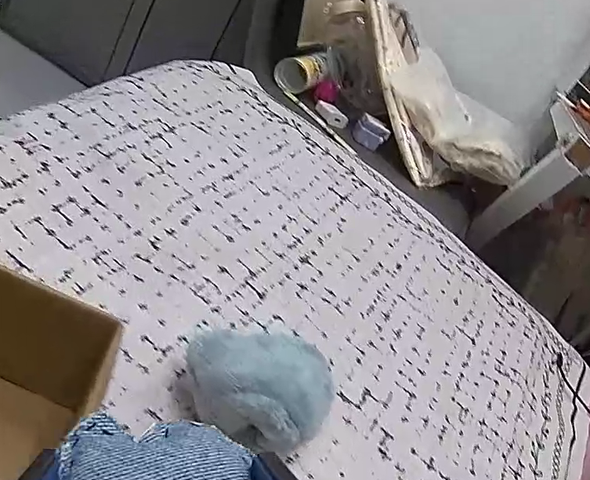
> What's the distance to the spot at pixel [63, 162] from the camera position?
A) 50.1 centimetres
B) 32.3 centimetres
A
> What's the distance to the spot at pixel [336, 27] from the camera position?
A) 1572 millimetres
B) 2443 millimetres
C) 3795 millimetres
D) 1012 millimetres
D
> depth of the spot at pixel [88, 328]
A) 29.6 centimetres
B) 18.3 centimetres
A
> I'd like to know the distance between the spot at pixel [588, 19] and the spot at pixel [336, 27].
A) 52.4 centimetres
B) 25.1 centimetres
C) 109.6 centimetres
A
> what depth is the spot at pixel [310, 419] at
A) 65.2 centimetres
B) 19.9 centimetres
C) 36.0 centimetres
C
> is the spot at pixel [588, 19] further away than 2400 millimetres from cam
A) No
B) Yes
A
